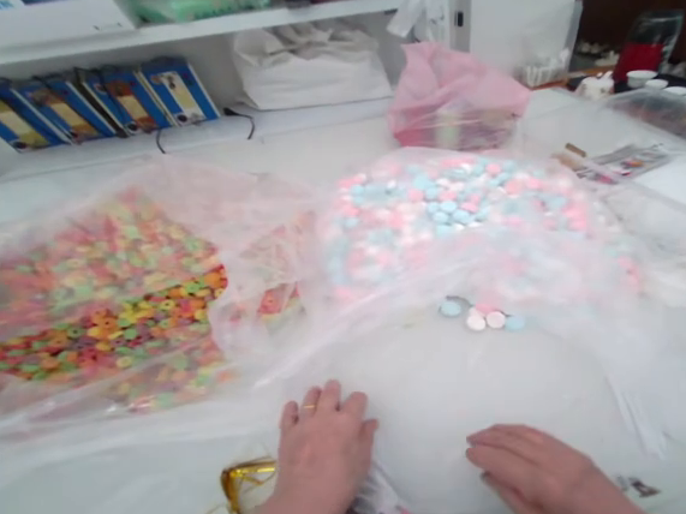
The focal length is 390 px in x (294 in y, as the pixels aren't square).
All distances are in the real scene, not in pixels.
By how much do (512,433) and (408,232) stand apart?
1.143ft

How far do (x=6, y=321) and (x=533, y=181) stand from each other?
28.41 inches

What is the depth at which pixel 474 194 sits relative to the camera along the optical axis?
0.561m

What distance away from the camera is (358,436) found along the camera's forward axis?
0.328 m

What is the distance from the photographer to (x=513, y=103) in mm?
702

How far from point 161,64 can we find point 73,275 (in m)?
0.964

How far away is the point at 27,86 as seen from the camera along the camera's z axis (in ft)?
3.581

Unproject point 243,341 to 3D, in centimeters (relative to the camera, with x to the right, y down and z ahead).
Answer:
(-11.1, 13.3, 47.6)

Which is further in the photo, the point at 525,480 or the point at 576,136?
the point at 576,136

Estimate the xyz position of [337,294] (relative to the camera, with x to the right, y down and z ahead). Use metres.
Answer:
(-0.004, 0.069, 0.542)

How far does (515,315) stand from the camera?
448 mm

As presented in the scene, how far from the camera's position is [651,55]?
3.519ft

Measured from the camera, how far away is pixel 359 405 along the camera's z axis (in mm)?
381

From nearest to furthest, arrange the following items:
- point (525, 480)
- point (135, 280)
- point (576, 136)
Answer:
point (525, 480) → point (135, 280) → point (576, 136)

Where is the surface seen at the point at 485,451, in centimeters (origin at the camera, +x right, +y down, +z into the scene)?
(11.0, 20.0, 27.8)

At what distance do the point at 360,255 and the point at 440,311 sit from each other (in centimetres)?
15.0

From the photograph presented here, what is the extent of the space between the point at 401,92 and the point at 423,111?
9.2cm

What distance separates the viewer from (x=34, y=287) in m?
0.540

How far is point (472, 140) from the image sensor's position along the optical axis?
31.17 inches

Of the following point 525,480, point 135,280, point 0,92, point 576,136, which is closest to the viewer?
point 525,480

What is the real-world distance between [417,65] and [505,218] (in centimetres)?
55.2
